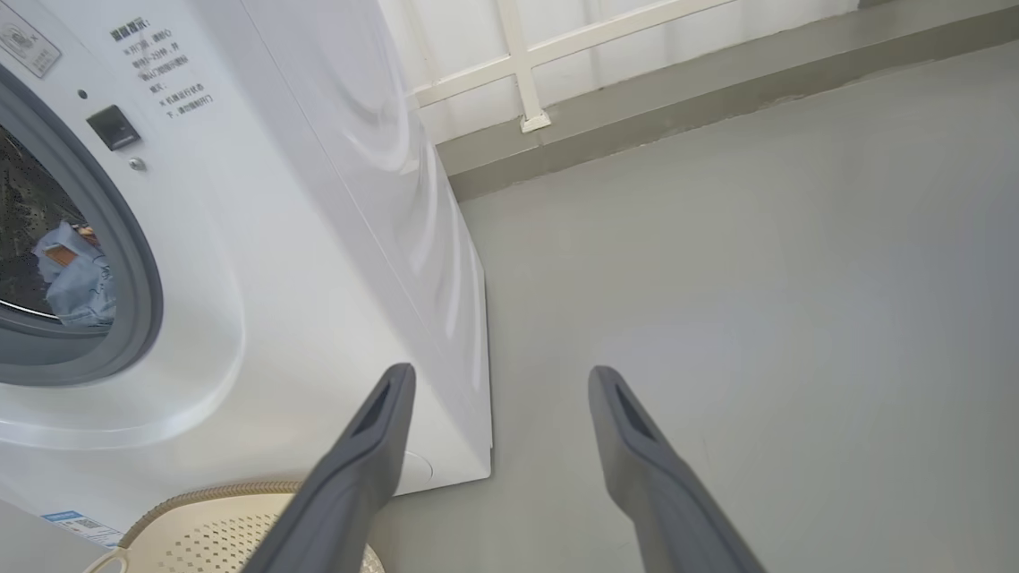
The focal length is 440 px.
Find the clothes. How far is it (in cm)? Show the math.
Pixel: (78, 284)
Edge pixels: (61, 221), (89, 326)
Size in pixels = sqrt((89 - 61)^2 + (326 - 221)^2) = 109 px
Physical size: about 9.2 cm
Depth = focal length * physical size / size in pixels = 440 * 9.2 / 109 = 37.1 cm
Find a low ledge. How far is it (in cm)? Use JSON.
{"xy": [676, 82], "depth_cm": 88.9}
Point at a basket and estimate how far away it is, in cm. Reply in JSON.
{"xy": [229, 556], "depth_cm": 48.7}
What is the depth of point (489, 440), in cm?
48.3
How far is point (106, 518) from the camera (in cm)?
50.9
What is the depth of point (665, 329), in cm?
53.8
